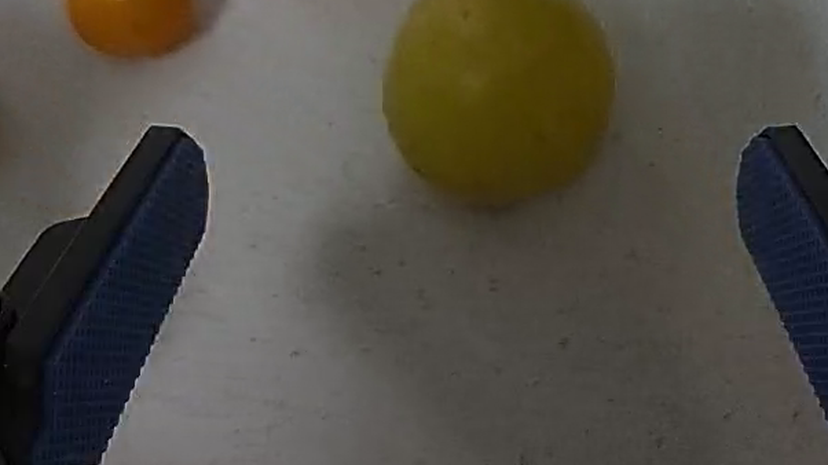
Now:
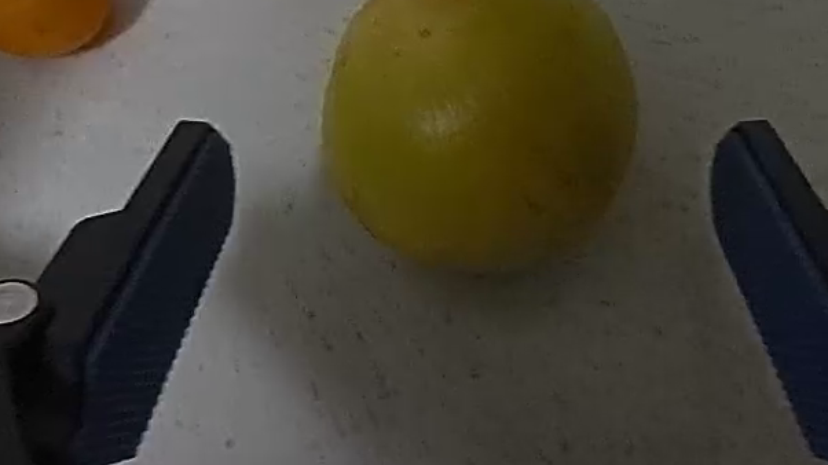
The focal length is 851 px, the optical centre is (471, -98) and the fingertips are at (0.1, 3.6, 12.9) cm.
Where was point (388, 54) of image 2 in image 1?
[436, 32]
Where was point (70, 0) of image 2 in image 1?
[162, 10]
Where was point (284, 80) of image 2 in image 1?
[338, 75]
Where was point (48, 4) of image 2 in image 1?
[145, 12]
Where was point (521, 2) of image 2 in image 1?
out of view
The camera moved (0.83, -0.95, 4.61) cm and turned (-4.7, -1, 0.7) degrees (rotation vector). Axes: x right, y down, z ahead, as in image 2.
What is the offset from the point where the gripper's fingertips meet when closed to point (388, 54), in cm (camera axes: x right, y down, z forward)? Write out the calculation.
In image 1: (436, 32)
Lens distortion: small
Corrected for the turn = (436, 32) rotated by (4.7, 1, -0.7) degrees = (452, -38)
Disparity in y = -38 - 54 = -92 px
Pixels from centre = -38 - (-98) = 60 px
Depth = (focal length · move down - pixels from centre · move ahead) / disparity = (851 · (-0.95) - 60 · 4.61) / (-92) = (-808.45 - 276.6) / (-92) = -1085.05 / (-92) = 11.8 cm
Right of the camera = (x - centre x) · depth / focal length = (388 - 471) · 11.8 / 851 = -1.2 cm
Down from the camera = (y - centre y) · depth / focal length = (54 - (-98)) · 11.8 / 851 = 2.1 cm
From the fingertips = (right, down, depth) - fingertips = (-1.2, 2.1, 11.8) - (0.1, 3.6, 12.9) = (-1.3, -1.5, -1.1) cm
Between the fingers? maybe
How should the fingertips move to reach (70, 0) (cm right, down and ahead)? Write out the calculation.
In image 1: (162, 10)
Lens distortion: too large to triangulate
Estimated depth ≈ 15.8 cm
Right of the camera ≈ -8.1 cm
Down from the camera ≈ 2.0 cm
From the fingertips = (right, down, depth) - fingertips = (-8.1, 2.0, 15.8) - (0.1, 3.6, 12.9) = (-8.2, -1.6, 2.9) cm
Between the fingers? no
